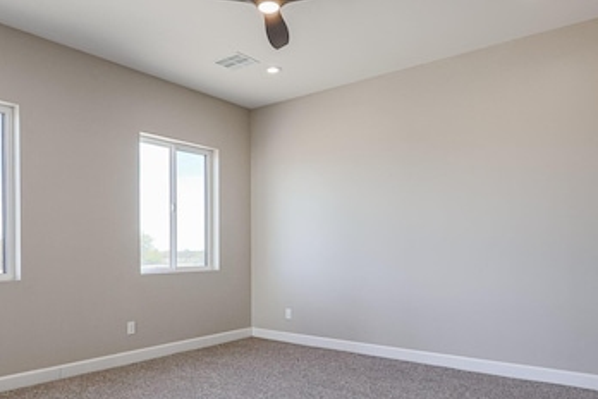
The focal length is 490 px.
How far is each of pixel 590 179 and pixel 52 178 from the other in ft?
14.6

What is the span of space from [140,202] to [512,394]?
12.3 feet

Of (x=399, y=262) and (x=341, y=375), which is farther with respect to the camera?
(x=399, y=262)

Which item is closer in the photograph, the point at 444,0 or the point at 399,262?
the point at 444,0

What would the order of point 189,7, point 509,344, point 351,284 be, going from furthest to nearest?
point 351,284 > point 509,344 > point 189,7

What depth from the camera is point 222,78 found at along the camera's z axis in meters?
5.34

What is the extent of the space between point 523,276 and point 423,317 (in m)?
0.98

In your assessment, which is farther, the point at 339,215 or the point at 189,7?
the point at 339,215

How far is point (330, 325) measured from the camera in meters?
5.52

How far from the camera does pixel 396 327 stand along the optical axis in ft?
16.7

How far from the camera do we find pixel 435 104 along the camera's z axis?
5.07m

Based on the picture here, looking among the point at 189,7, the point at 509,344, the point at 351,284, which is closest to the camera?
the point at 189,7

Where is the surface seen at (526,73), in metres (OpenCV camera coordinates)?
(1.90, -1.04, 4.62)

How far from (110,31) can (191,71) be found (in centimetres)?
109

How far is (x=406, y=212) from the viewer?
5154 mm

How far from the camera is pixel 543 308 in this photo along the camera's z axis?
171 inches

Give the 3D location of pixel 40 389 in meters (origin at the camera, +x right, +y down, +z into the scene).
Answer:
(-2.11, 1.54, 3.63)

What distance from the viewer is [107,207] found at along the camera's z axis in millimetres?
4566

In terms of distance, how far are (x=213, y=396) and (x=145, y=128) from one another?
2.85 meters

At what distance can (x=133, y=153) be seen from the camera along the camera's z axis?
4.90 meters

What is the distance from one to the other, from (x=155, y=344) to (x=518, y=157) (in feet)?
12.7

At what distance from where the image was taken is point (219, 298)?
18.9 ft

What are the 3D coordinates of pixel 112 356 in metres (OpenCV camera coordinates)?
(-1.80, 1.51, 4.41)
